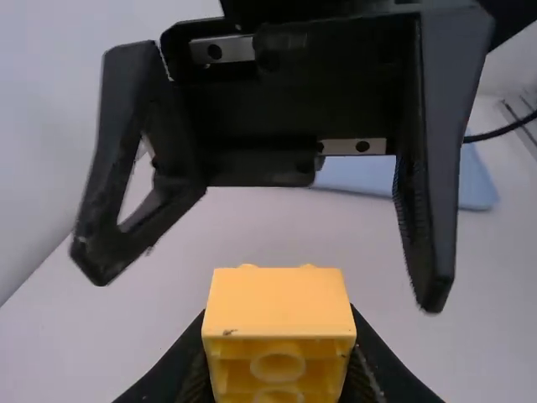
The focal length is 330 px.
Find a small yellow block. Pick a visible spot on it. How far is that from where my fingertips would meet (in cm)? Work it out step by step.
Where the fingertips would meet: pixel (277, 323), depth ~ 9.5 cm
Small yellow block: pixel (278, 331), depth ~ 6.6 cm
Ahead = object depth - fingertip depth = 6.6 - 9.5 = -2.9 cm
Right of the fingertips ~ 0.0 cm
Down from the fingertips ~ -0.9 cm
Straight-line distance = sqrt(ahead**2 + right**2 + down**2) = sqrt((-2.9)**2 + 0.0**2 + (-0.9)**2) = 3.0 cm
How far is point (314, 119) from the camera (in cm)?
13.1
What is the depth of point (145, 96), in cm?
10.4
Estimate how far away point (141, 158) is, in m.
0.550
